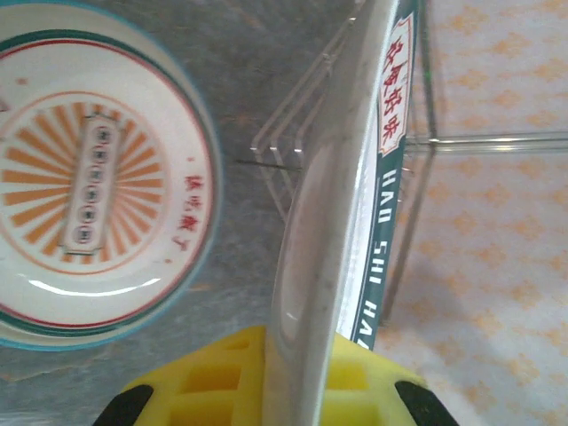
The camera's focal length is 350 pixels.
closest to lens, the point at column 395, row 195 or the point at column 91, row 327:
point at column 395, row 195
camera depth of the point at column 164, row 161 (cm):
26.0
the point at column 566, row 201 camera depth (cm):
71.9
